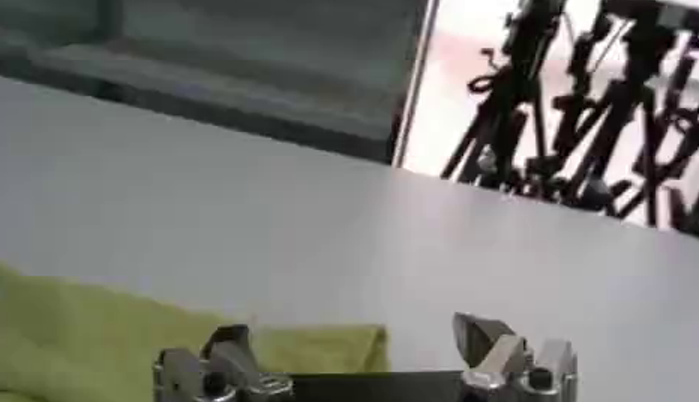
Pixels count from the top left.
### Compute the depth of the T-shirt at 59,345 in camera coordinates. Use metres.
Close to 0.29 m.

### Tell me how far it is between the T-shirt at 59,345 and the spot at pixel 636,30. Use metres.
They're about 1.25 m apart.

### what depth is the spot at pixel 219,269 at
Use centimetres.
Around 40 cm.

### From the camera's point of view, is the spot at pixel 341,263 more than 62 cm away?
no

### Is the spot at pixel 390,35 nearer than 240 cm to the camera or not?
yes

